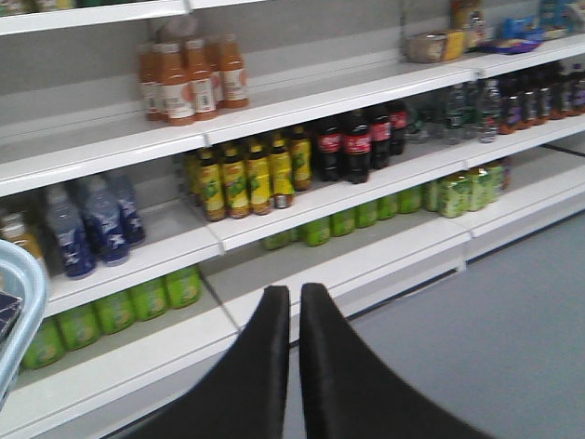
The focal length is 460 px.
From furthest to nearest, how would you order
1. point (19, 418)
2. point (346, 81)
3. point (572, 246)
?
point (572, 246) > point (346, 81) > point (19, 418)

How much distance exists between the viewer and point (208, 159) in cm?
126.5

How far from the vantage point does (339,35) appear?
1.500m

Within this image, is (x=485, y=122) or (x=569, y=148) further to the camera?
(x=569, y=148)

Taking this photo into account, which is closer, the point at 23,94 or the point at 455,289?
the point at 23,94

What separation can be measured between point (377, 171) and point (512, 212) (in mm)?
579

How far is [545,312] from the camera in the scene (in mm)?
1488

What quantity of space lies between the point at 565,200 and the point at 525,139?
1.300ft

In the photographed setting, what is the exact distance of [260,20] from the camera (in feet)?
4.400

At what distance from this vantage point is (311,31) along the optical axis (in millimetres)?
1442

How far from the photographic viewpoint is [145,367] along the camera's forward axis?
121.4 centimetres

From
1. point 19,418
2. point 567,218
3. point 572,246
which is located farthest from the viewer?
point 567,218

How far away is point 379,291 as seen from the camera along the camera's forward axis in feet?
5.058

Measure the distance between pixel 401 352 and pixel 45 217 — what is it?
1041mm

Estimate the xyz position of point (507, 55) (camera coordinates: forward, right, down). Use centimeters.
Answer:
(157.7, 73.7, -56.6)

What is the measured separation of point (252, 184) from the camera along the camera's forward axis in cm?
129.2

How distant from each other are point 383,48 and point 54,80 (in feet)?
3.477

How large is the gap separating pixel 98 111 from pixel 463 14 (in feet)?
4.322

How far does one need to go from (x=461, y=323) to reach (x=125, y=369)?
1008 mm

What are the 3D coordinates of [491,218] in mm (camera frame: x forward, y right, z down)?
(1698, 728, -6)

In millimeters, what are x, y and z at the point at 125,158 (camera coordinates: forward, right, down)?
(1029, -375, -137)

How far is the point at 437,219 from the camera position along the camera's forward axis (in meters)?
1.733
